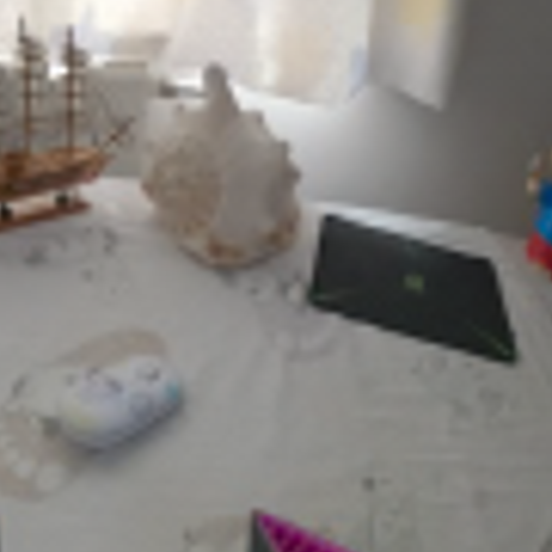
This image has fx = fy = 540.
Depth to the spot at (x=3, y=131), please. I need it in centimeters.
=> 48.9 centimeters.
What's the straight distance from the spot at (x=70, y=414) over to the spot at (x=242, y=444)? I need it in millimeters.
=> 130 millimeters.
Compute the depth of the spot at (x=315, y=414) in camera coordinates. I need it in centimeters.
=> 43.2 centimeters.
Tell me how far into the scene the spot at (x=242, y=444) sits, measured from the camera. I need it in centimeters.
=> 39.0 centimeters.
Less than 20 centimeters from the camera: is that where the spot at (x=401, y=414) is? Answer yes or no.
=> No.
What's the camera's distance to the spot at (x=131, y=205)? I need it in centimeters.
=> 63.9 centimeters.
